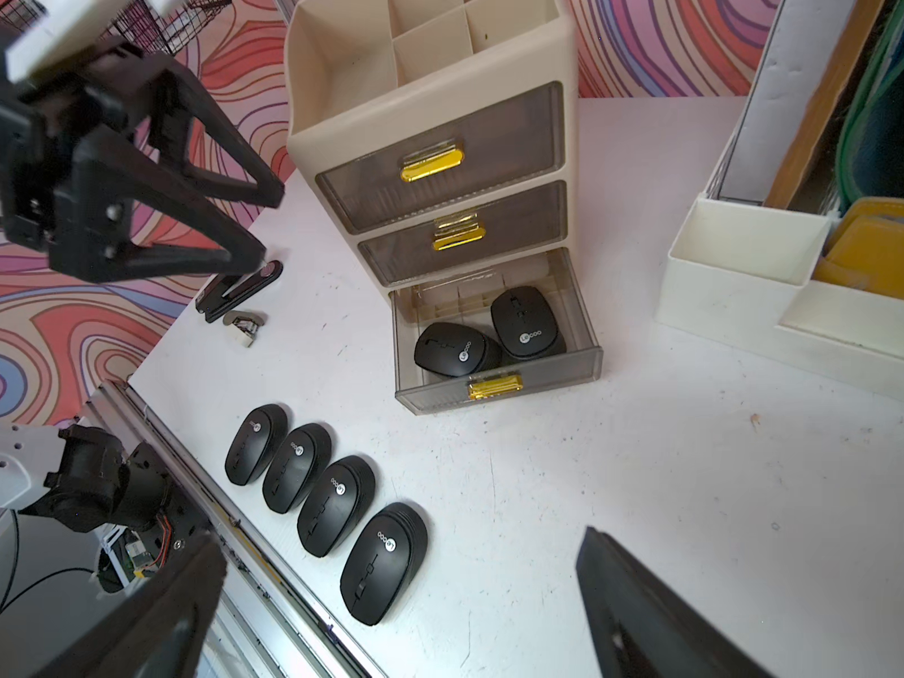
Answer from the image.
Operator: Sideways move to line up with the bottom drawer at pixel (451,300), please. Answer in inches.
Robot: Roughly 2.1 in right.
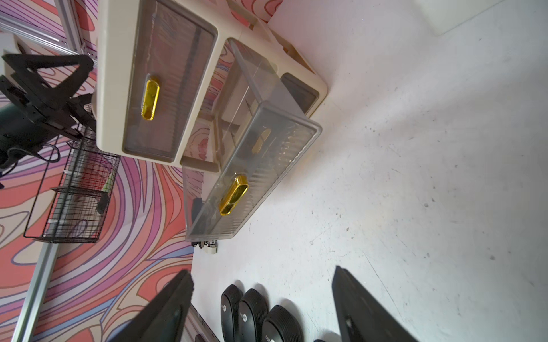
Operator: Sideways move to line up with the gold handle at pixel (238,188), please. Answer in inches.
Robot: Roughly 1.1 in left.
